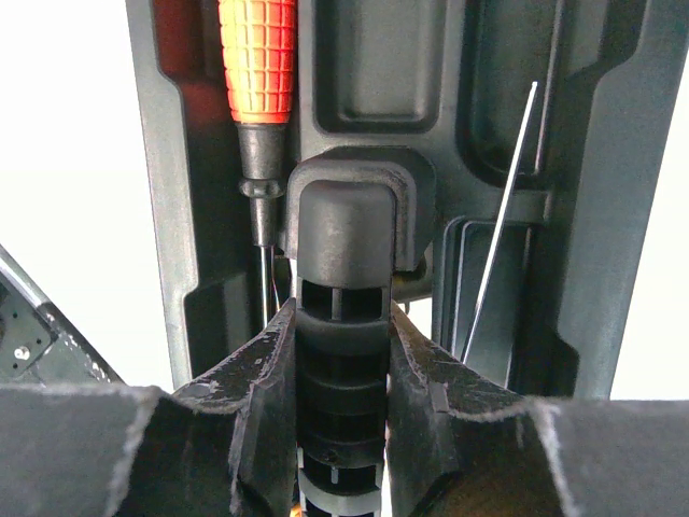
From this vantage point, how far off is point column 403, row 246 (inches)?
4.3 in
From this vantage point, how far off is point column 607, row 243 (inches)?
4.2 in
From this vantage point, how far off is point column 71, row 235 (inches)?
18.4 in
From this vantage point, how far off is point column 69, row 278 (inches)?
18.5 in
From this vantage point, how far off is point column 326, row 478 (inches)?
4.9 in
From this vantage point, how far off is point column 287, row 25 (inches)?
4.7 in
